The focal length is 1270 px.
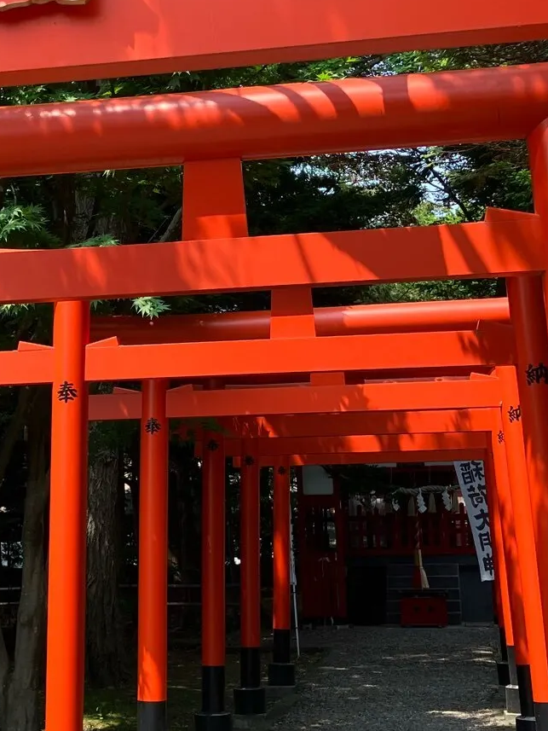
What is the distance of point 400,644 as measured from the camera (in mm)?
23041

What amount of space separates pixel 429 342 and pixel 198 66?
555 centimetres

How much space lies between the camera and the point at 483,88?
537cm

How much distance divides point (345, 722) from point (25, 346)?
8023 mm

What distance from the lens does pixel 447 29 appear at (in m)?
3.34

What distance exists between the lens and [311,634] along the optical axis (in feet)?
81.6

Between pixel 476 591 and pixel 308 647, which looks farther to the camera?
pixel 476 591

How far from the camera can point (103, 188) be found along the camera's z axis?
10497mm

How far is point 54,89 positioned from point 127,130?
481cm

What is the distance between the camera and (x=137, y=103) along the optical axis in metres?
5.43

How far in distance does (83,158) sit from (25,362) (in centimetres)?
307

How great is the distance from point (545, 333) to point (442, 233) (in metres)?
1.29

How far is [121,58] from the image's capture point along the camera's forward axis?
3376 millimetres

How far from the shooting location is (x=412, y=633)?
25.0m

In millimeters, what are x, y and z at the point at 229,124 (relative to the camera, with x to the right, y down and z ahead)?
(-194, -1031, 5453)

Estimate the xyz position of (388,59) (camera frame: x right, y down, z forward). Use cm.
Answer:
(127, -346, 1455)

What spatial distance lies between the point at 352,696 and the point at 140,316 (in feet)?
28.8

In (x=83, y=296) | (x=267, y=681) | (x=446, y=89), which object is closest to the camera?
(x=446, y=89)

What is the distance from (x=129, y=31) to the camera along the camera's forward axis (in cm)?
338

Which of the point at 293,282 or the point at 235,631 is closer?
the point at 293,282

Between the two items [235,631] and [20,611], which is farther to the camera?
[235,631]

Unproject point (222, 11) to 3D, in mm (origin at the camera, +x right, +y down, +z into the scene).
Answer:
(-139, -932, 3344)

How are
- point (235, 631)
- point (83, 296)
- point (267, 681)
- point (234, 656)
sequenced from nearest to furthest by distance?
point (83, 296)
point (267, 681)
point (234, 656)
point (235, 631)
